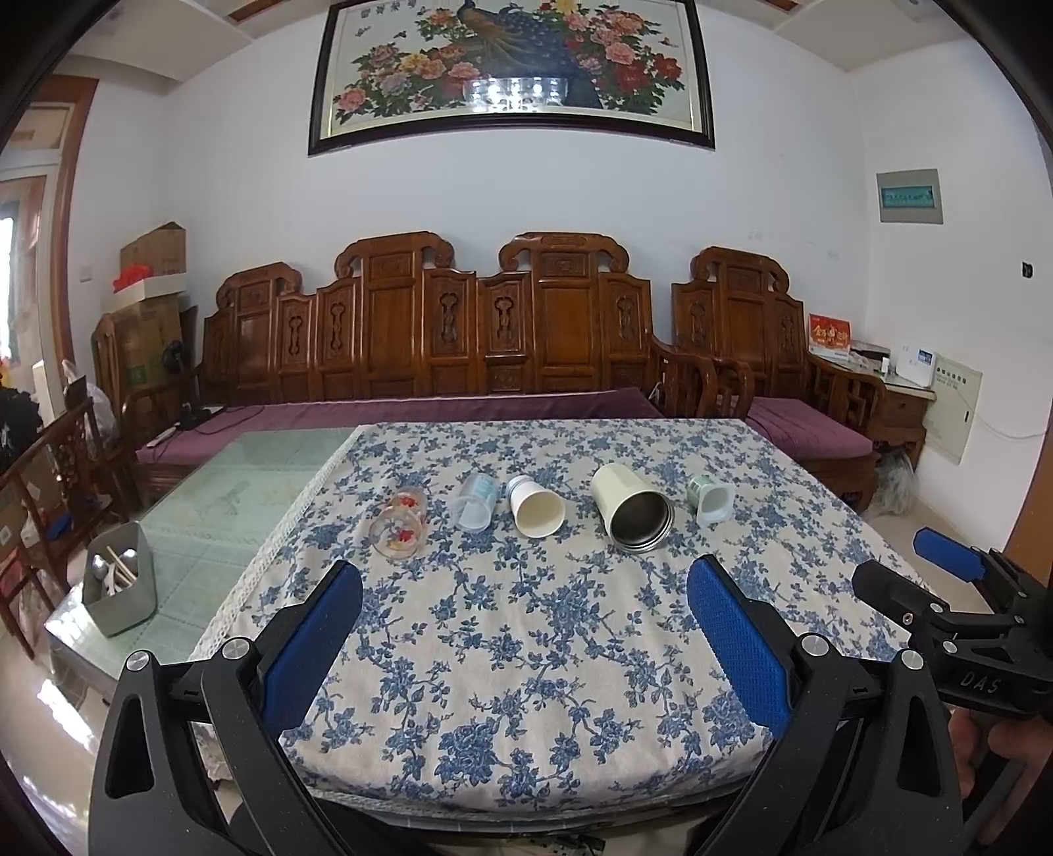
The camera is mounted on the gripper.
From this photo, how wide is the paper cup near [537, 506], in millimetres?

A gripper closing on the paper cup near [537, 506] needs an opening of about 89 mm.

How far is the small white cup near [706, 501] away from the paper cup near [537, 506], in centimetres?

The vector from the small white cup near [706, 501] to the paper cup near [537, 506] has a length of 25.6 cm.

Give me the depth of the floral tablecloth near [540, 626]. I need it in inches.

The floral tablecloth near [540, 626] has a depth from the camera of 15.9 in.

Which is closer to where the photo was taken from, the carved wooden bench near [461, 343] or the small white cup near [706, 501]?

Between the carved wooden bench near [461, 343] and the small white cup near [706, 501], the one that comes first in depth is the small white cup.

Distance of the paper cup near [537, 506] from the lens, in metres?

The camera sees the paper cup near [537, 506] at a depth of 0.547 m.

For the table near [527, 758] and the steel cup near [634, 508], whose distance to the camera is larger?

Measured from the camera, the farther of the table near [527, 758] and the steel cup near [634, 508] is the steel cup.

